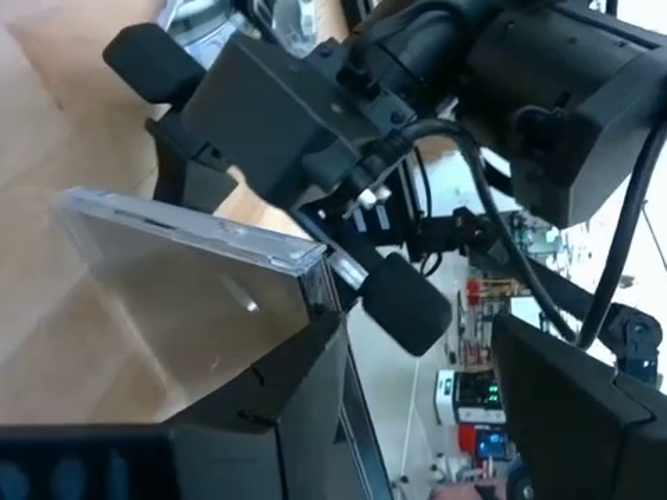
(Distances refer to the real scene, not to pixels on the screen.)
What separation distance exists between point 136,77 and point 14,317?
0.367ft

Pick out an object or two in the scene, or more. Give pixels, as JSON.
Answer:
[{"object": "case", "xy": [181, 278]}]

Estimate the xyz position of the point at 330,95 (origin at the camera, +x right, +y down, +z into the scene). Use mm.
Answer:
(-1, -49, 143)

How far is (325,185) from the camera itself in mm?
121

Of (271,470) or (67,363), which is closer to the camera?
(271,470)

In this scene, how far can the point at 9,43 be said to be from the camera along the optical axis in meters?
0.204

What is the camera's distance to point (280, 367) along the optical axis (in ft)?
0.248

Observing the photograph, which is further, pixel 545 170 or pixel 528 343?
pixel 545 170

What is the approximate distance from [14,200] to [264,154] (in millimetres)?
137

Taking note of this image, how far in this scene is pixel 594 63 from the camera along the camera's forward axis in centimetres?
13.2

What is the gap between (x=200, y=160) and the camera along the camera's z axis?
20.7 centimetres

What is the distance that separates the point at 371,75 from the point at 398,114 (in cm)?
2.0

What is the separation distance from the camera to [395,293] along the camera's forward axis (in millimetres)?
182

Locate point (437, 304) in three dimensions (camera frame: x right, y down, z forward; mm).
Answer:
(43, 23, 181)

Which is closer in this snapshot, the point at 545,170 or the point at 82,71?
the point at 545,170

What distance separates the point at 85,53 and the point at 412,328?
0.672 feet

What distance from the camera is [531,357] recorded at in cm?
8.0

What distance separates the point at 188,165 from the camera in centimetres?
20.6
